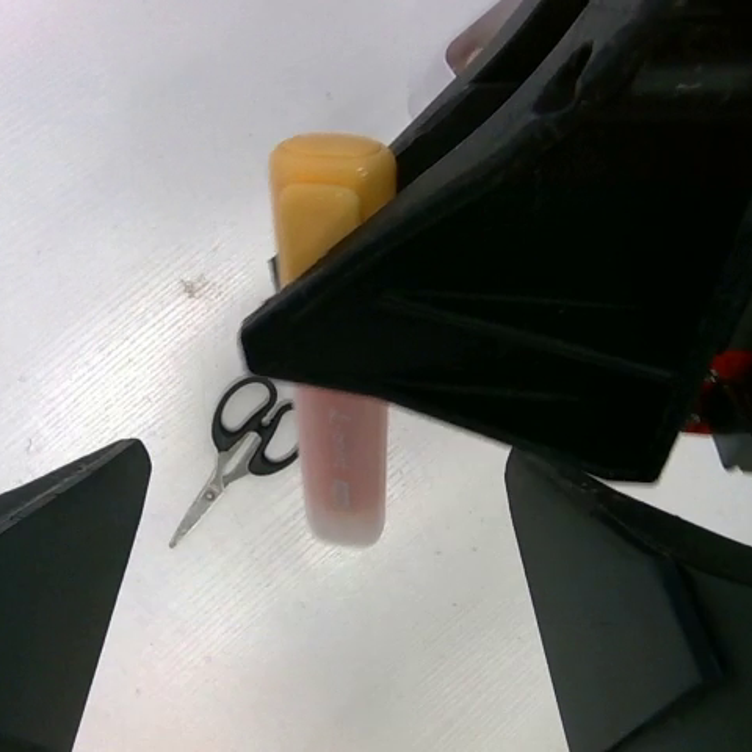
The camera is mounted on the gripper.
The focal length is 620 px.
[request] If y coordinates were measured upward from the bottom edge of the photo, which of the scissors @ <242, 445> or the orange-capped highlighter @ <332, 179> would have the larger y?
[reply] the orange-capped highlighter
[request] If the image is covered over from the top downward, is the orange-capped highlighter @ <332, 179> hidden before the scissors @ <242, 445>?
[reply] yes
